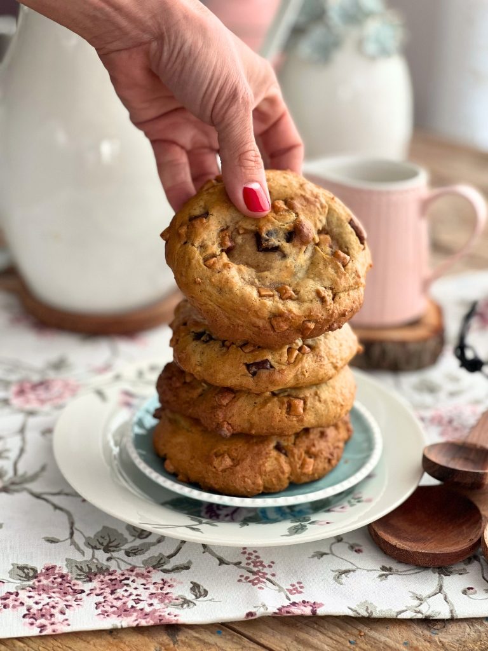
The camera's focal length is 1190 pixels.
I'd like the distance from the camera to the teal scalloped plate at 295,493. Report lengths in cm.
64.8 cm.

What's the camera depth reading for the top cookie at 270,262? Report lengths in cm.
61.9 cm.

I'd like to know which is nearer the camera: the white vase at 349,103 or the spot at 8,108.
The spot at 8,108.

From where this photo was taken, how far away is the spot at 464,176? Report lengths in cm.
122.5 cm.

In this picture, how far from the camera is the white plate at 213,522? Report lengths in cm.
62.6 cm.

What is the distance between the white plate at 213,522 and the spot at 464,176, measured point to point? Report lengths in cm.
69.5 cm.

